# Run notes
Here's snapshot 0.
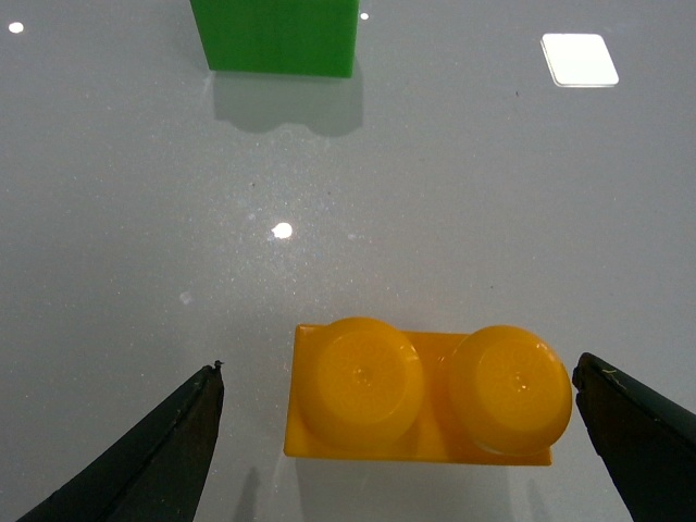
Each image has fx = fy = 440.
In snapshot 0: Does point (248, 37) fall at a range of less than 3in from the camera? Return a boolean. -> false
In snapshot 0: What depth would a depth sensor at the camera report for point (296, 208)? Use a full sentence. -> The picture puts point (296, 208) at a depth of 6.7in.
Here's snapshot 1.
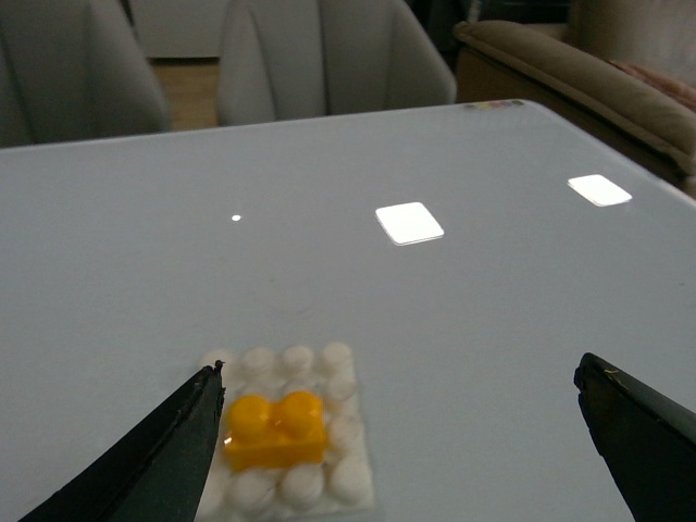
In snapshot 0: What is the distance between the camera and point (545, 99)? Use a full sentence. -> The camera is separated from point (545, 99) by 8.1in.
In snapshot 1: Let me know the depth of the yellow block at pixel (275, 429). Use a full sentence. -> The estimated depth of the yellow block at pixel (275, 429) from the camera is 10.1in.
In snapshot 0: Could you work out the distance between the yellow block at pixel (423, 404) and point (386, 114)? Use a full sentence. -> The straight-line distance between the yellow block at pixel (423, 404) and point (386, 114) is 5.4in.
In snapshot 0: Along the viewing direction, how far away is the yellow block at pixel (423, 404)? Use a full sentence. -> In camera coordinates, the yellow block at pixel (423, 404) has a depth of 3.7in.
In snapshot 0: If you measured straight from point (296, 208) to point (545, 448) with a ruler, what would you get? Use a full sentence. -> The distance separating point (296, 208) and point (545, 448) is roughly 4.7in.
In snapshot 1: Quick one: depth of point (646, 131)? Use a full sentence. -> In camera coordinates, point (646, 131) has a depth of 33.4in.
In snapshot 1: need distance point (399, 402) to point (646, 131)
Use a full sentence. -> Point (399, 402) and point (646, 131) are 33.0in apart.
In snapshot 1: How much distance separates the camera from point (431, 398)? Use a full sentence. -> Seen from the camera, point (431, 398) lies at a depth of 13.5in.
